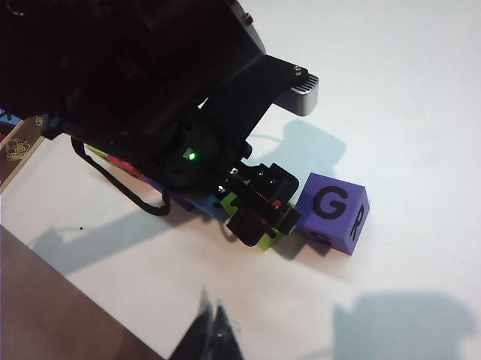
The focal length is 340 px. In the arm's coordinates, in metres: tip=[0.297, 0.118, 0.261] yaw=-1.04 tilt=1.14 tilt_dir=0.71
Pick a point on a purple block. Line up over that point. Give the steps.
Purple block: pixel (333, 205)
Going straight down, the gripper lands: below the picture
Gap right in the picture ≈ 0.017 m
Gap up in the picture ≈ 0.116 m
Picture right, in the arm's axes = (cos(yaw), sin(yaw)) = (cos(-1.04), sin(-1.04)) = (0.506, -0.862)
Picture up, in the arm's axes = (-sin(yaw), cos(yaw)) = (0.862, 0.506)
Move = gap right × picture right + gap up × picture up = 0.017 × (0.506, -0.862) + 0.116 × (0.862, 0.506) = (0.109, 0.044) m
Target = tip + move = (0.297, 0.118) + (0.109, 0.044) = (0.406, 0.162) m
Length of the move = √(0.109² + 0.044²) = 0.118 m
Lined up already (within 0.02 m)? 0.118 ≥ 0.02, so no
